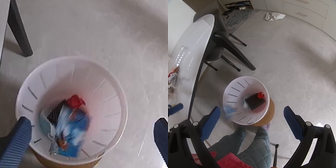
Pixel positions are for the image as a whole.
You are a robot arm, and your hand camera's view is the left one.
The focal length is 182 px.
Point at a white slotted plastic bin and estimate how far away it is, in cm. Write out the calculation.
Position in the image: (113, 90)
Opposite edges: (30, 73), (109, 151)
Size in the image = sqrt((109 - 30)**2 + (151 - 73)**2) = 111 px
Real size ~ 25.9 cm
Distance = focal length * real size / size in the image = 182 * 25.9 / 111 = 42.5 cm
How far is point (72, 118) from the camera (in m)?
0.576
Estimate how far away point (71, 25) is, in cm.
105.1
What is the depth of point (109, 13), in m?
1.137
